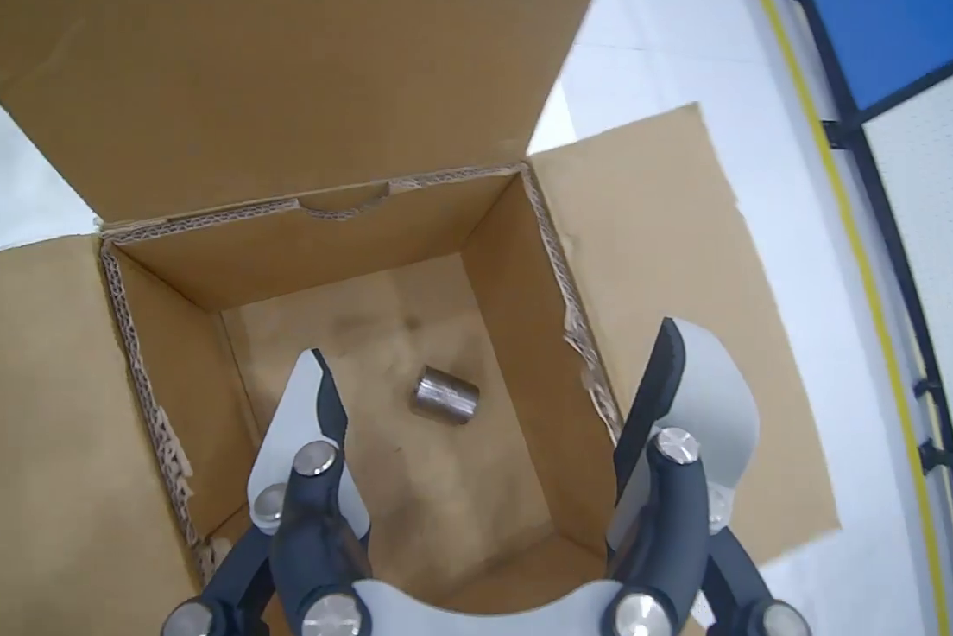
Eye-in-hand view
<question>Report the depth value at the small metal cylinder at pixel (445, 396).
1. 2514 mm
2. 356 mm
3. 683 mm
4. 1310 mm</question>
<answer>2</answer>
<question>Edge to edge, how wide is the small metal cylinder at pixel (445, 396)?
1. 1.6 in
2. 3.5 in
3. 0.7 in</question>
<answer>1</answer>
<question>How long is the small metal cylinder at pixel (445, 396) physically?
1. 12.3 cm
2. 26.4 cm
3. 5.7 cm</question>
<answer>3</answer>
